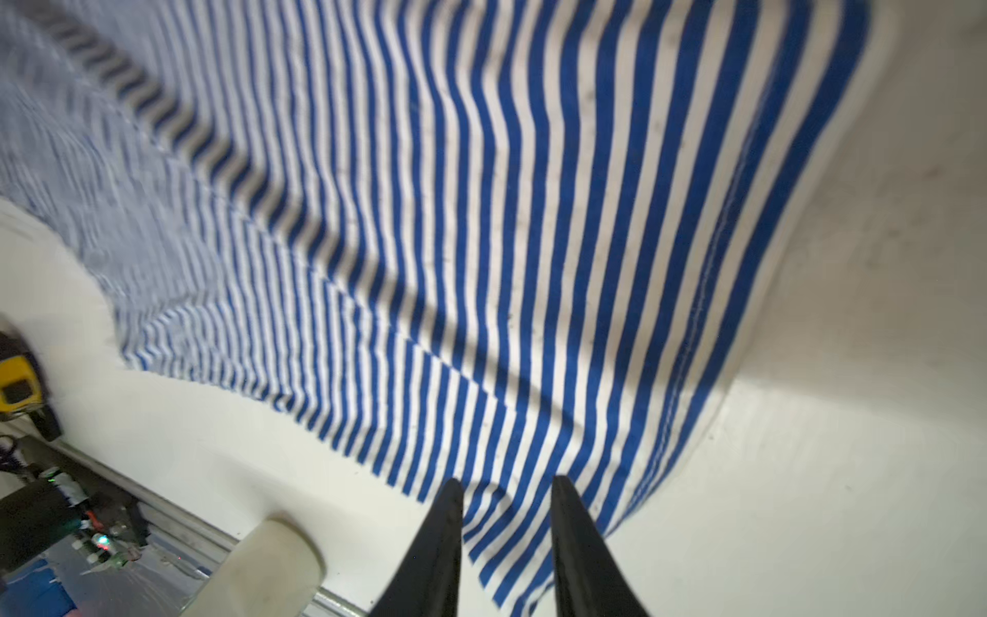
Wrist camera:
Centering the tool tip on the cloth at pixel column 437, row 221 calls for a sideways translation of 2.3 cm left.
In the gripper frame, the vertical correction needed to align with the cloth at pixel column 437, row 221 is 5.7 cm up.
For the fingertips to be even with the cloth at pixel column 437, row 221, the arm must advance 6.3 cm.
